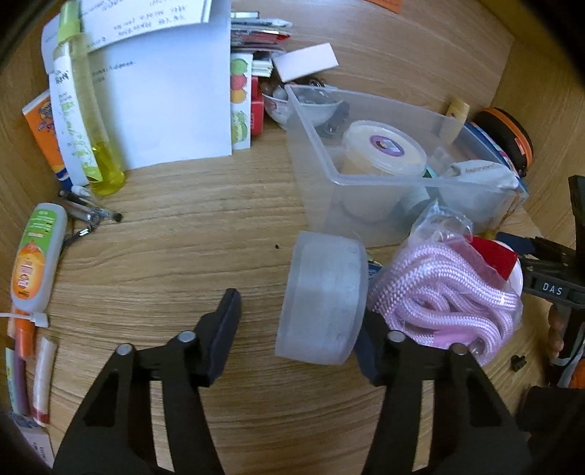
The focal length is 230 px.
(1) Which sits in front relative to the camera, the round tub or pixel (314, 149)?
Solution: pixel (314, 149)
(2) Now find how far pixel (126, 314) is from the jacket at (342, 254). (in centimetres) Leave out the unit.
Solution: Not visible.
